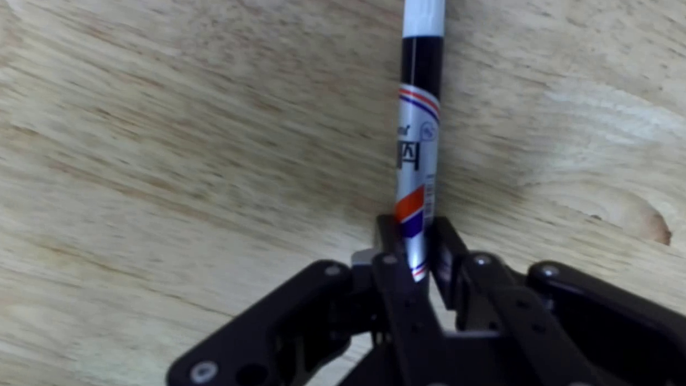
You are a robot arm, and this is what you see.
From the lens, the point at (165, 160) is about 16.4 cm away.
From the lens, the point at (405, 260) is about 12.7 cm away.
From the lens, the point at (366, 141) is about 16.5 cm away.
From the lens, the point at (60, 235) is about 17.1 cm away.
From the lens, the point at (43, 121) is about 15.8 cm away.
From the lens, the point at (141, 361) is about 18.8 cm away.
